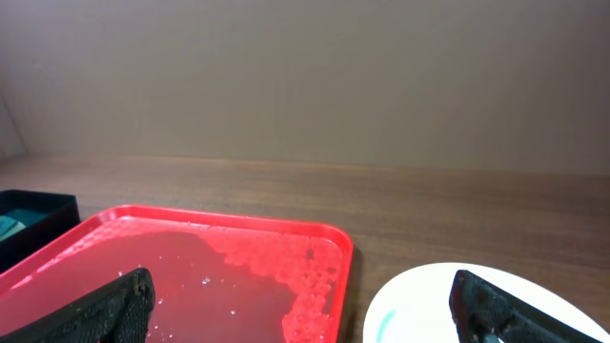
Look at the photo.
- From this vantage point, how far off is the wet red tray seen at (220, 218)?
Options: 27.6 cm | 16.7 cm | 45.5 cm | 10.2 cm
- 45.5 cm
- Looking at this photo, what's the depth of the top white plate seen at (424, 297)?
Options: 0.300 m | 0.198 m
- 0.300 m
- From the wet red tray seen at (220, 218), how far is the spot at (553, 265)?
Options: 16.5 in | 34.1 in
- 16.5 in
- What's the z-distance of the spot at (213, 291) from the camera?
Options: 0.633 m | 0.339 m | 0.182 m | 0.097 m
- 0.339 m
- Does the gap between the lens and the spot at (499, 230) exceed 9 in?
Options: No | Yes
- Yes
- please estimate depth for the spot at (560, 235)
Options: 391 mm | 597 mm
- 391 mm
